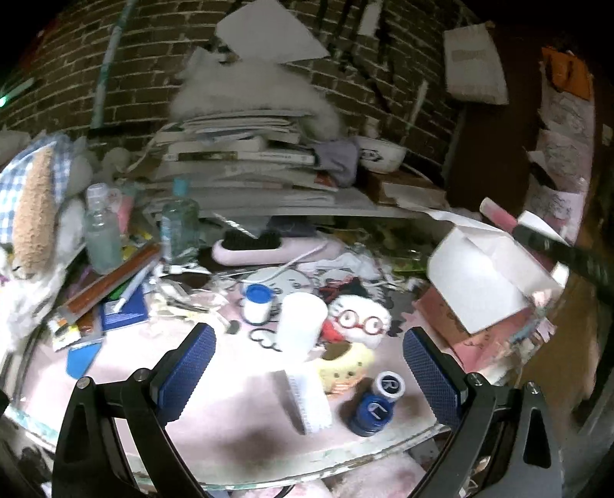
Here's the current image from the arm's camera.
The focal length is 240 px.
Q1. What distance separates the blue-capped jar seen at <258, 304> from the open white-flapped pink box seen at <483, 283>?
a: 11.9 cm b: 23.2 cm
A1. b

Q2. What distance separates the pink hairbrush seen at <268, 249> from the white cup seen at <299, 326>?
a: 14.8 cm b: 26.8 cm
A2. a

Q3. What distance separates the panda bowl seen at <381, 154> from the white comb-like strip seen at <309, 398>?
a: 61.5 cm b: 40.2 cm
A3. b

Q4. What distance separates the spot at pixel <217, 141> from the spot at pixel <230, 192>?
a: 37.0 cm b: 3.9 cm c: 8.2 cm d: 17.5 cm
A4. c

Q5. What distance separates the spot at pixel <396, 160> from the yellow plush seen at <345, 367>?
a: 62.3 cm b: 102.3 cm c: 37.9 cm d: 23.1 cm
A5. c

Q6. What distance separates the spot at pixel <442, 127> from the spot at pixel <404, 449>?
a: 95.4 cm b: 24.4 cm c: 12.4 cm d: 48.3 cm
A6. a

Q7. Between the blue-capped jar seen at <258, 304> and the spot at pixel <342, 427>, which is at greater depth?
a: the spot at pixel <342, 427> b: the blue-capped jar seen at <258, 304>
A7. b

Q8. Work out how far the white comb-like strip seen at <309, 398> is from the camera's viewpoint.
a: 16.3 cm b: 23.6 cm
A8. a

